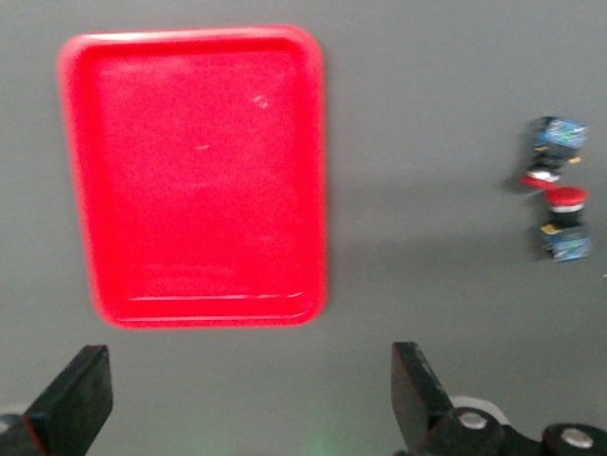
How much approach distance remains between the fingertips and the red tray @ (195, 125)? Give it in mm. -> 381 mm
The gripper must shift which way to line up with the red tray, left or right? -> left
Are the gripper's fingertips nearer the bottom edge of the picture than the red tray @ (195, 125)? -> yes
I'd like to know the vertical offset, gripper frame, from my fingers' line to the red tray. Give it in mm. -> up: 103 mm
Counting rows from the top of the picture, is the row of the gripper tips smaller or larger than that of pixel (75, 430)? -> smaller
